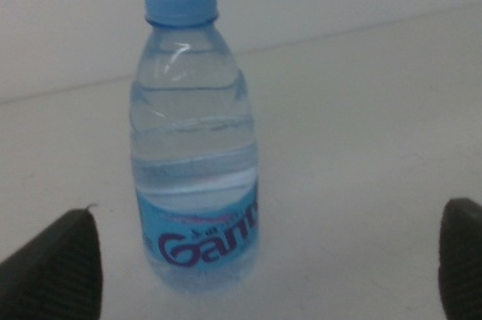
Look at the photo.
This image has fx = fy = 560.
The bottle at [192, 123] lies roughly 4.9 inches from the fingertips.
